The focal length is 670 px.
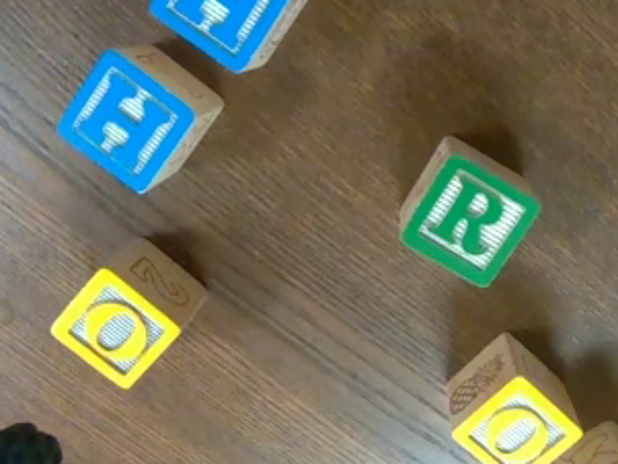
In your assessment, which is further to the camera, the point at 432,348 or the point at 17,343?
the point at 17,343

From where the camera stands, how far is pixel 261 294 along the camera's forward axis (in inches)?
9.22

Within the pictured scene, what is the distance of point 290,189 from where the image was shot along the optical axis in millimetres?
222

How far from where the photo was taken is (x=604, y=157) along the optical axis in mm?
203

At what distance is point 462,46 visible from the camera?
20.0cm

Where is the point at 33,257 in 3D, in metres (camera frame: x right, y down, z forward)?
(-0.094, 0.009, 0.243)

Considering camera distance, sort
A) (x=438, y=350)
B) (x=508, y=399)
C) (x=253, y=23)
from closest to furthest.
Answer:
(x=253, y=23)
(x=508, y=399)
(x=438, y=350)

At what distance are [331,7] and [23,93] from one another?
0.104 meters

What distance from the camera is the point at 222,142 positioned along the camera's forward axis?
0.723ft

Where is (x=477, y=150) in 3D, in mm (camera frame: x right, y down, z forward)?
(53, -26, 206)

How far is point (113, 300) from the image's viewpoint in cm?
20.9

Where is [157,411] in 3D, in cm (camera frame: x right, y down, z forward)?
(-5.5, 6.6, 25.5)

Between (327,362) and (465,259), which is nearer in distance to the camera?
(465,259)

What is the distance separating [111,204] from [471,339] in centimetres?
13.1

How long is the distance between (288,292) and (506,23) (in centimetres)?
11.3

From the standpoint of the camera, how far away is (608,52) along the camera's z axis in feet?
0.634

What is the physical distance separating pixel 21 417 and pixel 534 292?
0.195m

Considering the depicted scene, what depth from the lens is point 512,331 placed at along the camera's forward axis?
225 millimetres

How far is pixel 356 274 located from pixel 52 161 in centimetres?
10.7

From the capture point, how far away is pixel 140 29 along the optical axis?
0.700 ft

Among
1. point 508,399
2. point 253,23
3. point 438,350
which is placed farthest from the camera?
point 438,350

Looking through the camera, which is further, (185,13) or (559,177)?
(559,177)

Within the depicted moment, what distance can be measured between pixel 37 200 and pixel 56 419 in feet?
0.280
